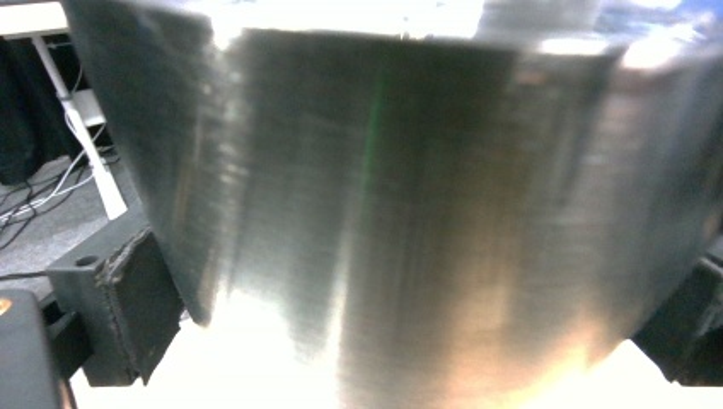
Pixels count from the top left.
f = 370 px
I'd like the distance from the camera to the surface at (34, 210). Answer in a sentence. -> The camera sees the surface at (34, 210) at a depth of 148.4 cm.
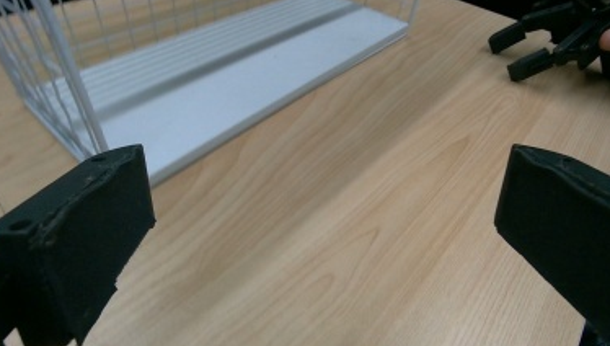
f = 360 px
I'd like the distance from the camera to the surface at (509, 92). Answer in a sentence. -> The camera sees the surface at (509, 92) at a depth of 38.7 cm.
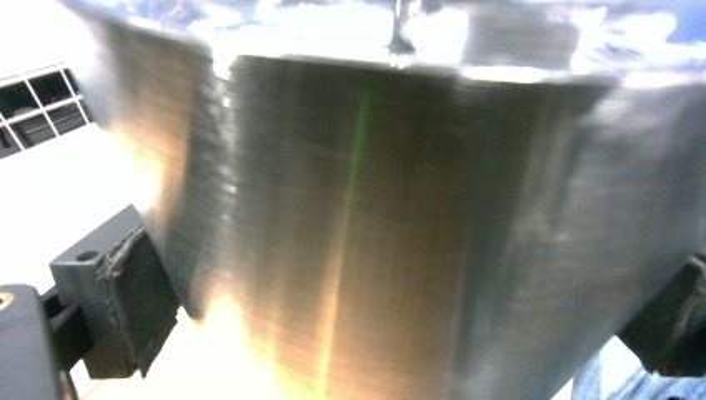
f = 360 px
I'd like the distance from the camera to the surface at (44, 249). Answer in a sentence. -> The camera sees the surface at (44, 249) at a depth of 31.8 cm.
